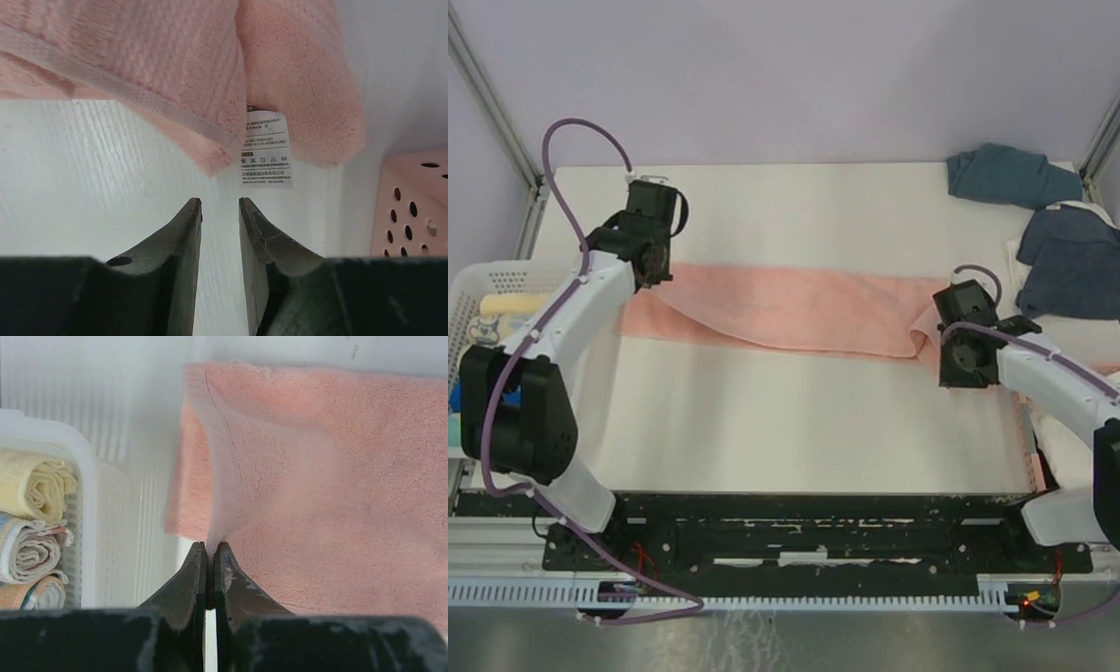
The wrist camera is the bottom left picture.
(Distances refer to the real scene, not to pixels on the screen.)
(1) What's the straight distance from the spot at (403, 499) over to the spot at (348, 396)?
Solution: Approx. 8.9 centimetres.
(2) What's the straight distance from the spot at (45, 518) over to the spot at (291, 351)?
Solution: Approx. 25.4 centimetres.
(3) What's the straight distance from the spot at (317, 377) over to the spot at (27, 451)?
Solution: Approx. 24.6 centimetres.
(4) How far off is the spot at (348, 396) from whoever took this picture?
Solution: Approx. 24.8 centimetres.
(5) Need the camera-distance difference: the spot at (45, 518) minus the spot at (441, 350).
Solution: Approx. 5.1 centimetres.
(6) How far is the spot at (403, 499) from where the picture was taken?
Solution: Approx. 24.9 centimetres.
